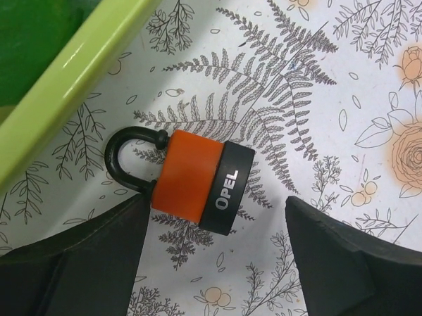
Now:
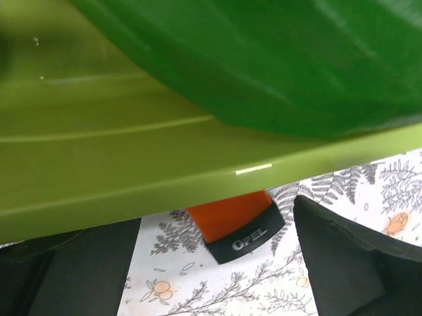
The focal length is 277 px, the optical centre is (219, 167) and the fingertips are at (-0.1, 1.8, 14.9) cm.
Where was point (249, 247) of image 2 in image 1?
[233, 200]
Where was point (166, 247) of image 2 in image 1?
[183, 254]
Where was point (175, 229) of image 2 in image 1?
[177, 233]
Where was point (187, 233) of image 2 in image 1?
[191, 229]
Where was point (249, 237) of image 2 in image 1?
[225, 189]
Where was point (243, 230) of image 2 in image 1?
[215, 185]
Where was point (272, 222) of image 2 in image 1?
[236, 158]
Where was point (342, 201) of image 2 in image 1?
[319, 90]
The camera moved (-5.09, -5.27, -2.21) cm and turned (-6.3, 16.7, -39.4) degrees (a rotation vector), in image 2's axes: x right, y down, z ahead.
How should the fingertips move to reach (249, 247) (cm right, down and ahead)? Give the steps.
Same point in image 1: (233, 200)
Lens distortion: small
Without the rotation = (233, 200) rotated by (6.3, -16.7, 39.4) degrees = (143, 146)
Disparity in x = 143 - 249 = -106 px
Pixels from centre = 143 - 219 = -76 px
Depth = (focal length * move right - pixels from centre * move ahead) / disparity = (277 * (-5.09) - (-76) * (-2.21)) / (-106) = (-1409.93 - 167.96) / (-106) = -1577.89 / (-106) = 14.9 cm
Right of the camera = (x - centre x) * depth / focal length = (249 - 219) * 14.9 / 277 = 1.6 cm
Down from the camera = (y - centre y) * depth / focal length = (247 - 167) * 14.9 / 277 = 4.3 cm
From the fingertips = (right, down, depth) - fingertips = (1.6, 4.3, 14.9) - (-0.1, 1.8, 14.9) = (1.7, 2.5, 0.0) cm
Would the fingertips close on that exact spot? maybe
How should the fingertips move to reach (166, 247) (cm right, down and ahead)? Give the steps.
Same point in image 1: (183, 254)
Lens distortion: small
Without the rotation = (183, 254) rotated by (6.3, -16.7, 39.4) degrees = (60, 157)
Disparity in x = 60 - 166 = -106 px
Pixels from centre = 60 - 219 = -159 px
Depth = (focal length * move right - pixels from centre * move ahead) / disparity = (277 * (-5.09) - (-159) * (-2.21)) / (-106) = (-1409.93 - 351.39) / (-106) = -1761.32 / (-106) = 16.6 cm
Right of the camera = (x - centre x) * depth / focal length = (166 - 219) * 16.6 / 277 = -3.2 cm
Down from the camera = (y - centre y) * depth / focal length = (247 - 167) * 16.6 / 277 = 4.8 cm
From the fingertips = (right, down, depth) - fingertips = (-3.2, 4.8, 16.6) - (-0.1, 1.8, 14.9) = (-3.1, 3.0, 1.7) cm
Would the fingertips close on that exact spot? no
